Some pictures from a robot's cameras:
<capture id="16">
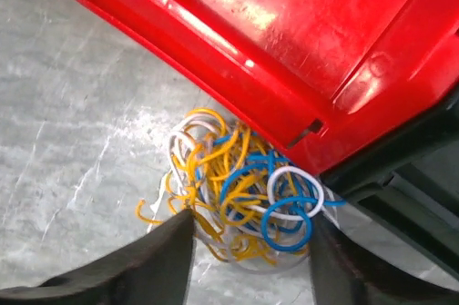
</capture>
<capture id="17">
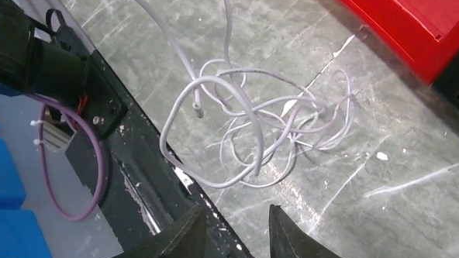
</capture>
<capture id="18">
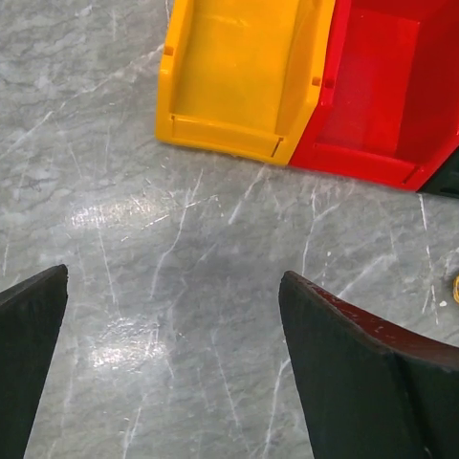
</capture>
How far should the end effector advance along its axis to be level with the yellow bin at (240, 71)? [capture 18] 26.2cm
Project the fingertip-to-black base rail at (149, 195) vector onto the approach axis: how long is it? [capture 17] 11.1cm
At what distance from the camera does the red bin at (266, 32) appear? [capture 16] 15.2cm
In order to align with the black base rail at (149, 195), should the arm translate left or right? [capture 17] left
